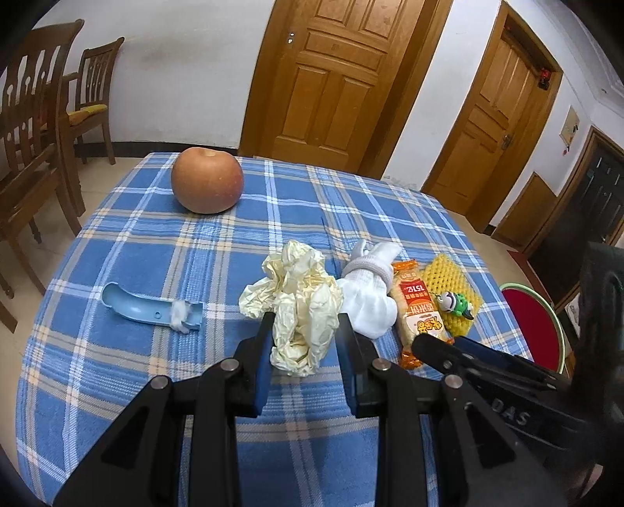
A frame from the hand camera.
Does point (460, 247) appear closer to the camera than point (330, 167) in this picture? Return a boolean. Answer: True
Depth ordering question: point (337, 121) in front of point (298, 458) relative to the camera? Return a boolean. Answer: False
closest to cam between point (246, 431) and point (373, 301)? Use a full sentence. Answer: Between point (246, 431) and point (373, 301), the one closer to the camera is point (246, 431).
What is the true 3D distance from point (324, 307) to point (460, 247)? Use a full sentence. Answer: The real-world distance between point (324, 307) and point (460, 247) is approximately 32.8 cm.
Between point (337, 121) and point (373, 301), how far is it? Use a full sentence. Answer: The 3D distance between point (373, 301) and point (337, 121) comes to 164.9 cm.
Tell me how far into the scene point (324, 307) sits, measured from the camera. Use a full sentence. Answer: Seen from the camera, point (324, 307) lies at a depth of 10.0 cm.
